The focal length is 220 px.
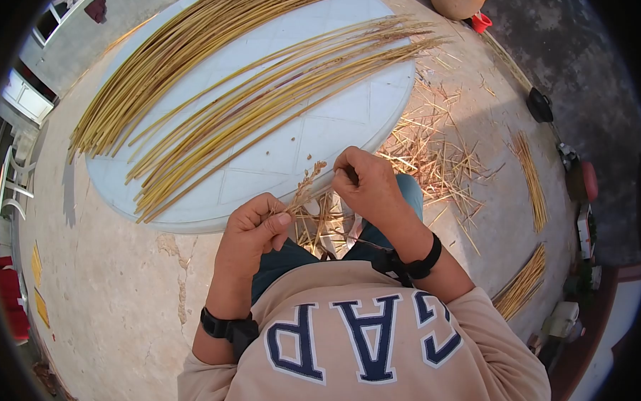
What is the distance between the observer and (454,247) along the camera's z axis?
1014 mm

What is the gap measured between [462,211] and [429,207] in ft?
0.770

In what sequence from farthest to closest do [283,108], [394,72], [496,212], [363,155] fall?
[496,212], [394,72], [283,108], [363,155]

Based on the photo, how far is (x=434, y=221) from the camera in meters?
1.041

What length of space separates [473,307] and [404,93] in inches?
14.46

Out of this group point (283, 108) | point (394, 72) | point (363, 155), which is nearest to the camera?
point (363, 155)

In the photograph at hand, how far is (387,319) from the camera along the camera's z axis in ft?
0.669

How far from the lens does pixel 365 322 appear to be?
0.205 m

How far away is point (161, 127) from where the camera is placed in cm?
29.7

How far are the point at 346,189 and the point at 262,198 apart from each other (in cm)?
9.8

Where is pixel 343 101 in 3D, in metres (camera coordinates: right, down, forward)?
(0.037, -0.160, 0.328)

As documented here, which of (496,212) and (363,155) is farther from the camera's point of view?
(496,212)

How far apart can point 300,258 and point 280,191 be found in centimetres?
22.1

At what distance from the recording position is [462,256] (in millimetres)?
1006

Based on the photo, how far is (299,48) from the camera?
344 millimetres

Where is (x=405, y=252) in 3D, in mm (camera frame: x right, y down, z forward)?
(112, 68, 269)

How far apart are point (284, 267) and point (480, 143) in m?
1.487

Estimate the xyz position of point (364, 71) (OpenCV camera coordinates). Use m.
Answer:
(0.079, -0.228, 0.334)

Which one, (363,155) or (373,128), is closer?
(363,155)

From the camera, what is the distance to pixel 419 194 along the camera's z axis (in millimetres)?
541

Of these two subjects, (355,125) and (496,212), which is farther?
(496,212)

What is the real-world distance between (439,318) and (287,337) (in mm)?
167

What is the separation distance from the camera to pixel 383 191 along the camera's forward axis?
0.238m
